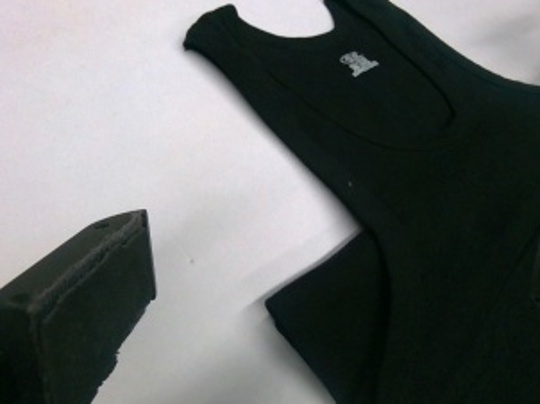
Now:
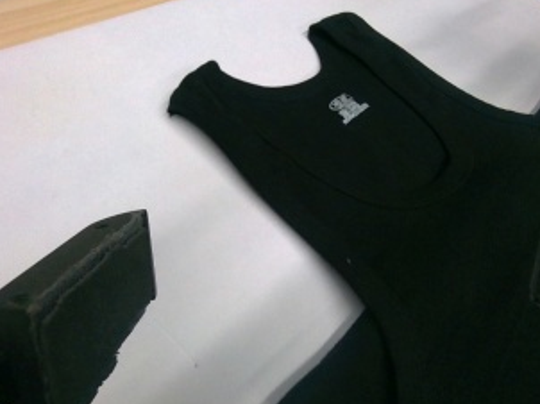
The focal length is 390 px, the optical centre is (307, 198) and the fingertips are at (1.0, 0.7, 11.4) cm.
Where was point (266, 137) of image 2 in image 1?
[277, 76]
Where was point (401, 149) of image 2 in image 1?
[408, 102]
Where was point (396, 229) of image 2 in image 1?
[398, 165]
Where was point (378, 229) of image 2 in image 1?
[380, 163]
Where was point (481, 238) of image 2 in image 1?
[482, 182]
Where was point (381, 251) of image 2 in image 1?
[382, 181]
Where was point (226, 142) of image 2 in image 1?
[238, 75]
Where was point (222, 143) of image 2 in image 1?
[234, 77]
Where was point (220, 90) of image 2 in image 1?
[237, 33]
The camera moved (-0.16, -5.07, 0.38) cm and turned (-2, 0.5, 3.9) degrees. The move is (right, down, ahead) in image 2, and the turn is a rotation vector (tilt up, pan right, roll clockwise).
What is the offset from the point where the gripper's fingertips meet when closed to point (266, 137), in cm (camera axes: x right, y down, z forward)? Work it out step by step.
Match in image 1: (277, 76)
Lens distortion: small
Without the rotation = (277, 76) rotated by (2, -0.5, -3.9) degrees = (264, 63)
Disparity in y = 63 − 137 = -74 px
Pixels from centre = 63 − 198 = -135 px
Depth = (focal length × move down − pixels from centre × move ahead) ÷ disparity = (390 × (-5.07) − (-135) × 0.38) ÷ (-74) = (-1977.3 − (-51.3)) ÷ (-74) = -1926 ÷ (-74) = 26.0 cm
Right of the camera = (x − centre x) × depth ÷ focal length = (266 − 307) × 26.0 ÷ 390 = -2.7 cm
Down from the camera = (y − centre y) × depth ÷ focal length = (137 − 198) × 26.0 ÷ 390 = -4.1 cm
Offset = (right, down, depth) − fingertips = (-2.7, -4.1, 26.0) − (1.0, 0.7, 11.4) = (-3.7, -4.8, 14.6) cm
Between the fingers? no
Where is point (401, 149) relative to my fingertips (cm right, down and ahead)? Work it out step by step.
Match in image 1: (408, 102)
Lens distortion: small
Without the rotation = (408, 102) rotated by (2, -0.5, -3.9) degrees = (398, 81)
Disparity in y = 81 − 149 = -68 px
Pixels from centre = 81 − 198 = -117 px
Depth = (focal length × move down − pixels from centre × move ahead) ÷ disparity = (390 × (-5.07) − (-117) × 0.38) ÷ (-68) = (-1977.3 − (-44.46)) ÷ (-68) = -1932.84 ÷ (-68) = 28.4 cm
Right of the camera = (x − centre x) × depth ÷ focal length = (401 − 307) × 28.4 ÷ 390 = 6.8 cm
Down from the camera = (y − centre y) × depth ÷ focal length = (149 − 198) × 28.4 ÷ 390 = -3.6 cm
Offset = (right, down, depth) − fingertips = (6.8, -3.6, 28.4) − (1.0, 0.7, 11.4) = (5.8, -4.3, 17.0) cm
Between the fingers? no
